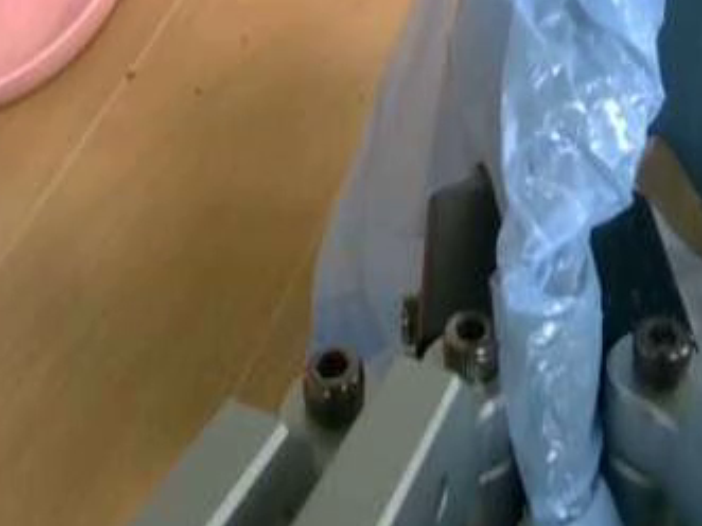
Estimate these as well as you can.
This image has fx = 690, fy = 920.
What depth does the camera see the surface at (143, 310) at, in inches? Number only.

15.8

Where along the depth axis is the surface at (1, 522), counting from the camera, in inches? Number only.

14.8

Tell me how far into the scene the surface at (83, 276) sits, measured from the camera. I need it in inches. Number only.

16.0

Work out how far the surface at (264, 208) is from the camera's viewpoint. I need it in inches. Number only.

16.3

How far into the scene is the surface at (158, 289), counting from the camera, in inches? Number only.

15.9

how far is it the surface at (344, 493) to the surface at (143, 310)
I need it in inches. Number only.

13.6

